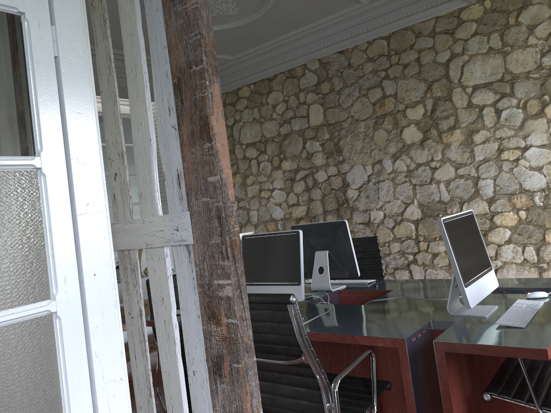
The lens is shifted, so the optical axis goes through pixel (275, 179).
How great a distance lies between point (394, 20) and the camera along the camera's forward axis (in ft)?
13.8

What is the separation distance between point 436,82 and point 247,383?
3214 mm

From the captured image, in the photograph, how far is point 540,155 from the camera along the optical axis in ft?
11.7

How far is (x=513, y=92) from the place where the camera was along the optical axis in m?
3.66

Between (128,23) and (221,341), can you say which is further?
(128,23)

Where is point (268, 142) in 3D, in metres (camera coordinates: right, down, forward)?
(-0.07, -0.40, 5.19)

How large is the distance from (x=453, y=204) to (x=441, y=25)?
4.94ft

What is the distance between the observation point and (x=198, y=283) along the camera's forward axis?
1.70 meters

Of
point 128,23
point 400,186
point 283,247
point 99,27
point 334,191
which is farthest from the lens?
point 334,191

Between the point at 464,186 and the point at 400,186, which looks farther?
the point at 400,186

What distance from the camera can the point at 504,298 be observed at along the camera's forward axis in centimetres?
251

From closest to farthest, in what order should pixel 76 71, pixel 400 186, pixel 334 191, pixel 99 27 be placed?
pixel 76 71, pixel 99 27, pixel 400 186, pixel 334 191

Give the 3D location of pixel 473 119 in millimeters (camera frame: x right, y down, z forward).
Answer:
(1600, -488, 3856)

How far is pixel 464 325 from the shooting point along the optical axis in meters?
2.12

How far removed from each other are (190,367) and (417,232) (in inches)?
114

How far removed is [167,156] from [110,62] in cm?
54

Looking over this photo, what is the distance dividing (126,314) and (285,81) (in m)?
3.48

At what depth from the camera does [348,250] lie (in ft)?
10.9

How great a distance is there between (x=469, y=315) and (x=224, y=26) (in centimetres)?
305

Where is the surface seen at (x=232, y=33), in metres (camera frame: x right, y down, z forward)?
(-0.39, -1.34, 4.37)

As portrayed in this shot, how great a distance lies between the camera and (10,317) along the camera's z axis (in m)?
1.31

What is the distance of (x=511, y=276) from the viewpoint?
3.72m

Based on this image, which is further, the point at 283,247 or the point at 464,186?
the point at 464,186
